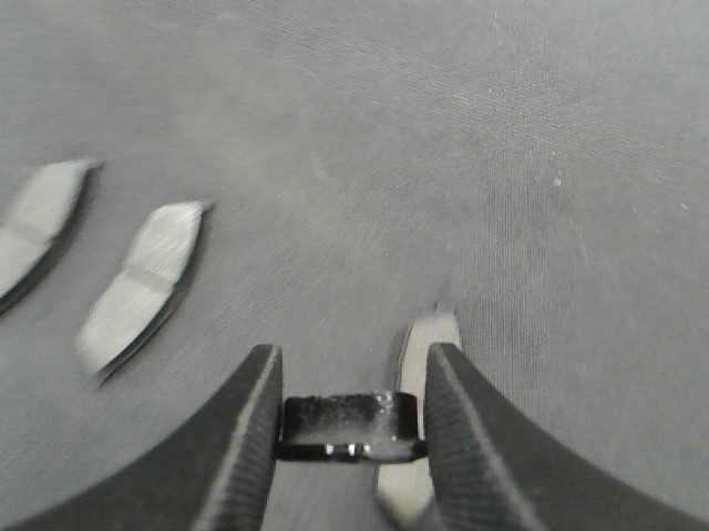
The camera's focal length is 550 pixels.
* **the point at 23,84 distance from lens (m):** 0.369
* **the point at 528,210 z distance from camera (m):** 0.329
* **the point at 398,61 depth estimate (m):** 0.366
* **farther from lens, the point at 532,92 or the point at 259,384:** point at 532,92
* **distance between the point at 23,84 and the point at 532,92 (m):** 0.334
* **the point at 346,438 distance from lens (m):** 0.110
* **depth at the point at 655,138 (m):** 0.342
* **distance between the point at 398,61 and the point at 259,384 (m):** 0.307
